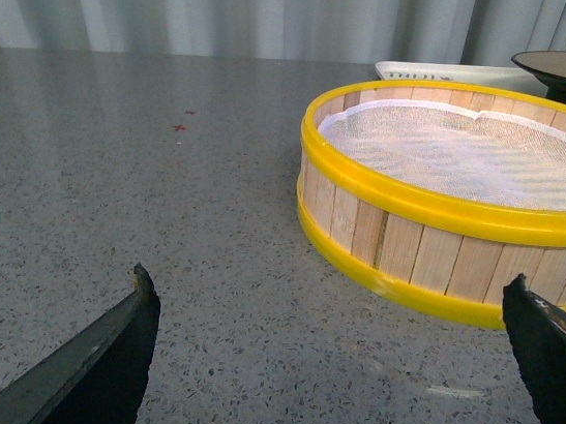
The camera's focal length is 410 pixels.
Along where the gripper points, the separation between its tips and the yellow-rimmed wooden steamer basket seen at (x=439, y=252) is 8.2 centimeters.
Relative to the end effector, the yellow-rimmed wooden steamer basket seen at (x=439, y=252) falls on the right.
